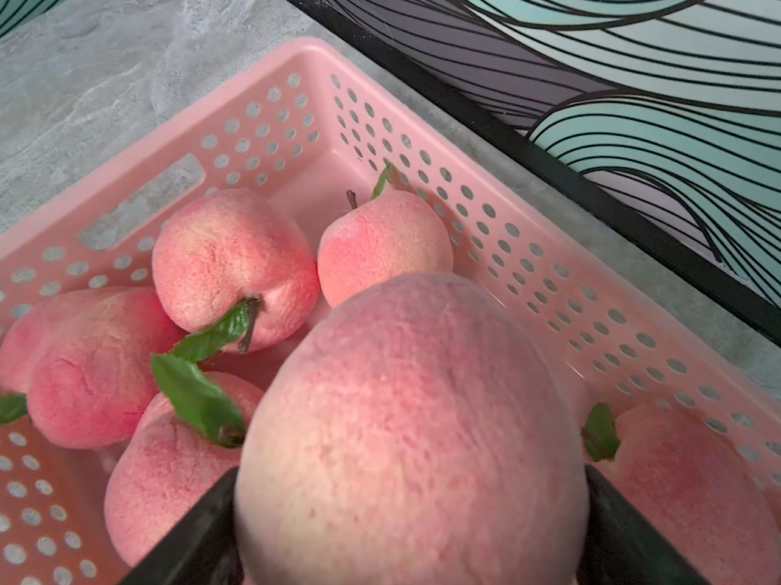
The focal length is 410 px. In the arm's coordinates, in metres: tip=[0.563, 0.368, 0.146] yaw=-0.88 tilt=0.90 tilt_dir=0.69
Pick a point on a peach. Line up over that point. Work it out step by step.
Peach: pixel (412, 495)
Spot straight below the gripper: (400, 488)
Error right in the image ≈ 0.001 m
Error up in the image ≈ 0.000 m
Image right, in the arm's axes = (cos(yaw), sin(yaw)) = (cos(-0.88), sin(-0.88)) = (0.637, -0.771)
Image up, in the arm's axes = (-sin(yaw), cos(yaw)) = (0.771, 0.637)
Move = error right · image right + error up · image up = 0.001 · (0.637, -0.771) + 0.000 · (0.771, 0.637) = (0.001, -0.001) m
Goal = tip + move = (0.563, 0.368) + (0.001, -0.001) = (0.564, 0.367) m
Length of the move = √(0.001² + (-0.001)²) = 0.001 m
Lined up before moving (within 0.02 m)? 0.001 < 0.02, so yes
